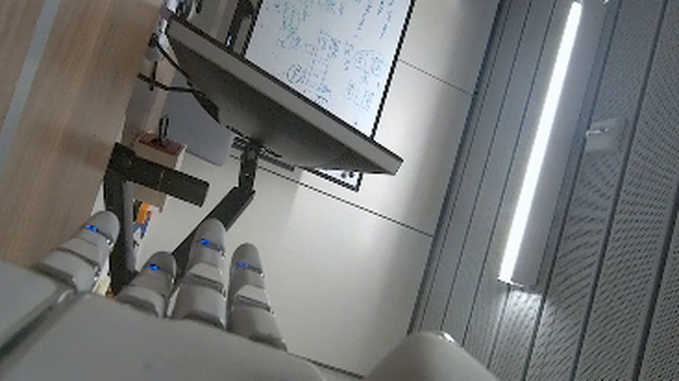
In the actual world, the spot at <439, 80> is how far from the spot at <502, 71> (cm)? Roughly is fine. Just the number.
34
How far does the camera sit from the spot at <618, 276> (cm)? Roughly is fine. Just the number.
154
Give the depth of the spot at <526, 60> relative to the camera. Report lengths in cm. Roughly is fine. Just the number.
242
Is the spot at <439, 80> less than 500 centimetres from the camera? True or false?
true
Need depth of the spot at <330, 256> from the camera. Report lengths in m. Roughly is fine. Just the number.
2.34
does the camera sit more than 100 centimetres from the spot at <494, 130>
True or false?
true
